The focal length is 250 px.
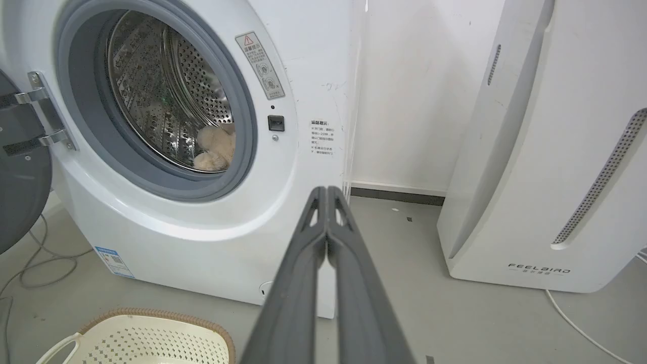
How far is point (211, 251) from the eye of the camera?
50.9cm

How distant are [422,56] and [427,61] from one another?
0.069ft

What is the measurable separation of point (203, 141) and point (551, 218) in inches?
32.42

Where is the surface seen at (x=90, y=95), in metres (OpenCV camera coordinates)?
(-0.409, -0.153, 0.422)

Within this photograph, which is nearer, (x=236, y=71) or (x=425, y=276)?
(x=236, y=71)

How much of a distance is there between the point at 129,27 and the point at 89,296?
0.682m

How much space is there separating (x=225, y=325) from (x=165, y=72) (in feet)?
2.018

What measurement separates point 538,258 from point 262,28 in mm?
752

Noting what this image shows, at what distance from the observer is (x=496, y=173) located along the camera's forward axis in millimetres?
523

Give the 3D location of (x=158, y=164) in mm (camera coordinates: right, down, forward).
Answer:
(-350, -38, 527)

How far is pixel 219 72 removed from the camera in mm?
321

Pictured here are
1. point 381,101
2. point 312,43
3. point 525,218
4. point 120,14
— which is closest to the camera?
point 312,43

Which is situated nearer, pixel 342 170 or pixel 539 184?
pixel 342 170

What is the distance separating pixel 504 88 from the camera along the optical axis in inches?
18.39

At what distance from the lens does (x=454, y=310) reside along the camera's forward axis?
62.4 centimetres

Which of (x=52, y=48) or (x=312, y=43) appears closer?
(x=312, y=43)

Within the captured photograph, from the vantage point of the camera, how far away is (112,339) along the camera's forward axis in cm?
45.9

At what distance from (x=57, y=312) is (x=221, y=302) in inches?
16.73

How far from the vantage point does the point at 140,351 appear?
49.8 centimetres

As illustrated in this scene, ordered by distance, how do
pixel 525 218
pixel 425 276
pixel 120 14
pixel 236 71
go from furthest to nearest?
pixel 425 276
pixel 525 218
pixel 120 14
pixel 236 71

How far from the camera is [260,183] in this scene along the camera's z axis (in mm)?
417

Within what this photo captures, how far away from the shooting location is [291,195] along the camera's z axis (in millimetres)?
391

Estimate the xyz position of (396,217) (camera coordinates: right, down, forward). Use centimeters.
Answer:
(26.9, 13.2, 90.5)
